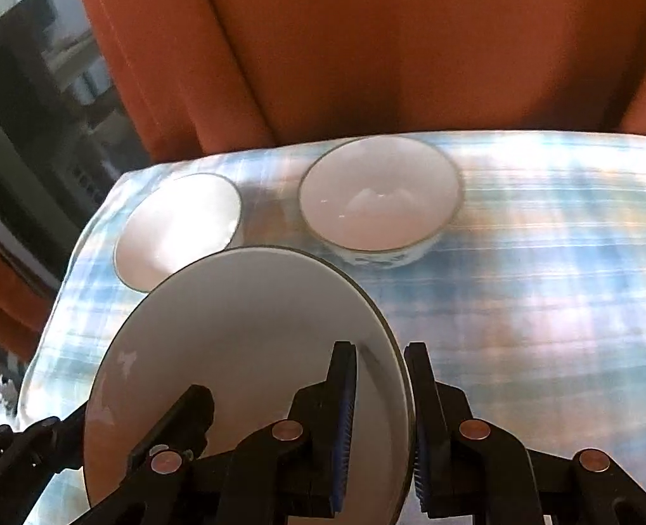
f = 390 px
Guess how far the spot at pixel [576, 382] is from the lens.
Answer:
about 23.5 centimetres
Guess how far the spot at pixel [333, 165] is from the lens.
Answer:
about 32.3 centimetres
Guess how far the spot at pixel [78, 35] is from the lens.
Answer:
about 153.8 centimetres
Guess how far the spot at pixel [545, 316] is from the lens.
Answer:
about 27.1 centimetres
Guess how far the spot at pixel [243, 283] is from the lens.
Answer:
about 13.4 centimetres
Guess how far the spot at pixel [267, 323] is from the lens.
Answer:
about 13.5 centimetres
